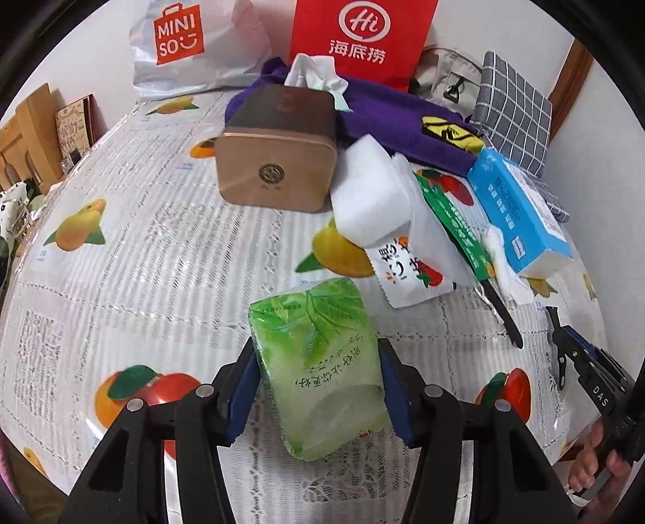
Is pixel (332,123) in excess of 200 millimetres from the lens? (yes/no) No
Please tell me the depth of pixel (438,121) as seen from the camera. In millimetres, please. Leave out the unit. 302
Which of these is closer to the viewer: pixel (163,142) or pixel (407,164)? pixel (407,164)
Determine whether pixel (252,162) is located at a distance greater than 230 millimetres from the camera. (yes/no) No
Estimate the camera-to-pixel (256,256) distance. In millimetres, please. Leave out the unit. 159
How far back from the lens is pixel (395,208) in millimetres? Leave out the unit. 140
